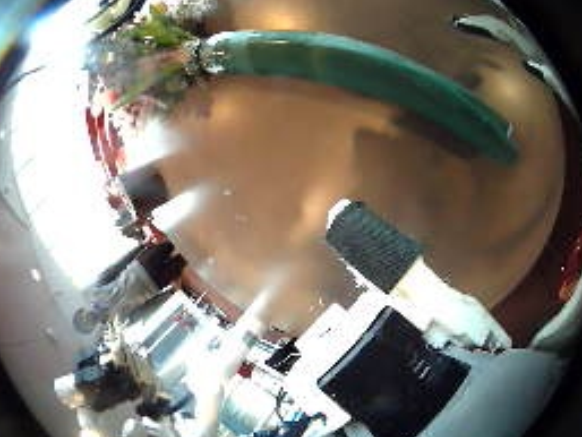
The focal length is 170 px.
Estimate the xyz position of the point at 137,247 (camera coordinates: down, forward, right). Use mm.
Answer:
(236, 1104, -1303)

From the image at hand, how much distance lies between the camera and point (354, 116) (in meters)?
0.12

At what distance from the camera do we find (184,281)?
502.1cm

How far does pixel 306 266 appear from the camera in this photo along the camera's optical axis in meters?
0.24

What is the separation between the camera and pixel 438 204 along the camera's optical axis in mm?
115

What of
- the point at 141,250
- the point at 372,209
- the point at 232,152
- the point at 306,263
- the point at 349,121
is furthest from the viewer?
the point at 141,250

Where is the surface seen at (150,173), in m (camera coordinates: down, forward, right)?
(-0.109, 0.315, -0.323)

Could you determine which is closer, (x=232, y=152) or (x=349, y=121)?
(x=349, y=121)

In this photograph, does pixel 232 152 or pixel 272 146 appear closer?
pixel 272 146

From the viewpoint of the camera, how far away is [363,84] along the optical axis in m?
0.09

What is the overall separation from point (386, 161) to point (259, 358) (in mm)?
4584

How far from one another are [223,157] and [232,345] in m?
0.52

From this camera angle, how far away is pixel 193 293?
5005 mm

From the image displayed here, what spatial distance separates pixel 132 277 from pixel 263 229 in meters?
1.45

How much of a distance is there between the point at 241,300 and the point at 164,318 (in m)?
5.72

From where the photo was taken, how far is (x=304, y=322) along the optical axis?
34.7 cm

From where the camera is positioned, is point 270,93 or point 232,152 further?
point 232,152

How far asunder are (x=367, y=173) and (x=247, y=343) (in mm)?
565

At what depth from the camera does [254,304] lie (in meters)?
0.44

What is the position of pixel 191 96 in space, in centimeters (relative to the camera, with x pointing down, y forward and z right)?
(-16.5, 17.5, -13.0)

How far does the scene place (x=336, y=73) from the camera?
88mm

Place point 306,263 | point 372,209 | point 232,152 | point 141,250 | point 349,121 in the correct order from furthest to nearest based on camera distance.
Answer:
point 141,250 > point 306,263 > point 232,152 > point 372,209 > point 349,121

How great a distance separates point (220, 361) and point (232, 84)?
61.5 centimetres
